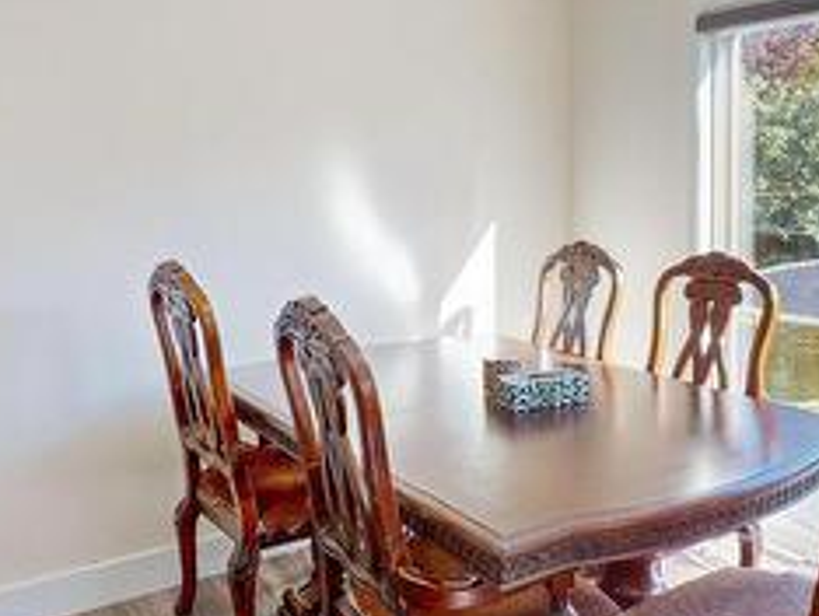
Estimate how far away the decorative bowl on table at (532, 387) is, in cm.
228.1
